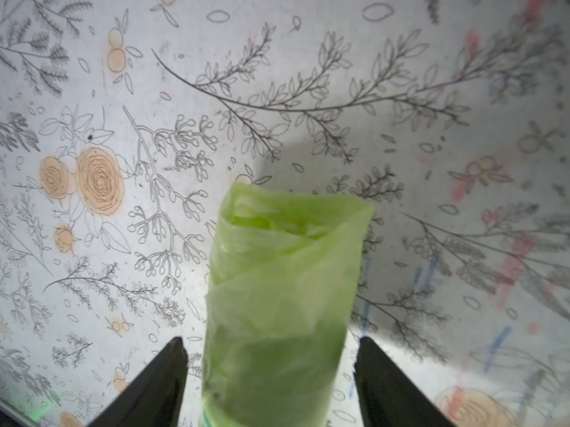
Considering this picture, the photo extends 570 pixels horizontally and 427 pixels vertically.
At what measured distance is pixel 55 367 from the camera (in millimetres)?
188

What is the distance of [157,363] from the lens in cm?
7.6

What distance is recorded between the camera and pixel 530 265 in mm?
94

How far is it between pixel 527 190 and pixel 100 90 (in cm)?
20.1

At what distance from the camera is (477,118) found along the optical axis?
90 mm

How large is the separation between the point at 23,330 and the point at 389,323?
286 mm

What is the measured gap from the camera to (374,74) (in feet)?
0.312

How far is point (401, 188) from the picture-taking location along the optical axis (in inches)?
3.93

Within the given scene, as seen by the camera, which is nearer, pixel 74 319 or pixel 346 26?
pixel 346 26

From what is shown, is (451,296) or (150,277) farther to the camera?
(150,277)

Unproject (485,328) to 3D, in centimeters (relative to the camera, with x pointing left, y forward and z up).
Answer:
(-8.0, 10.2, -4.3)

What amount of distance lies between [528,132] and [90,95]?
20.3cm

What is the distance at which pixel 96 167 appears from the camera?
5.47 inches

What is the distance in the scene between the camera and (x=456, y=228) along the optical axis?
98 mm

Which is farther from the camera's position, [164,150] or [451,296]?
[164,150]

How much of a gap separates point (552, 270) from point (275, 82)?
0.410 feet

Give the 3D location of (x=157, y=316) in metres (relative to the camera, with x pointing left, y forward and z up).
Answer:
(0.081, 0.147, -0.061)

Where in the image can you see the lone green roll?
(279,296)
